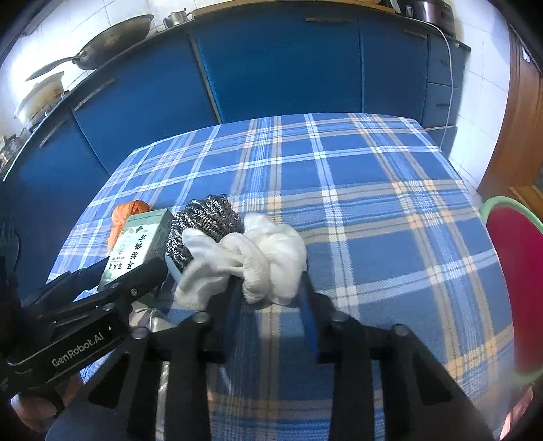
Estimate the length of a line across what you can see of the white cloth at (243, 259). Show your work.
Real span ≈ 6.6 cm
Opposite edges: (189, 263), (305, 256)
Span in the image = √((305 − 189)² + (263 − 256)²) = 116 px
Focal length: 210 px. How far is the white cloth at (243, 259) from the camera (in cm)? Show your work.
Depth = focal length × real span / span in the image = 210 × 6.6 / 116 = 11.9 cm
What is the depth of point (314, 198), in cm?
17.4
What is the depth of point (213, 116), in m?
0.493
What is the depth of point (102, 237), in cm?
21.0
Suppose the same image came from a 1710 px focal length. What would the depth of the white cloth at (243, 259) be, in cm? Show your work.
Depth = focal length × real span / span in the image = 1710 × 6.6 / 116 = 97.3 cm
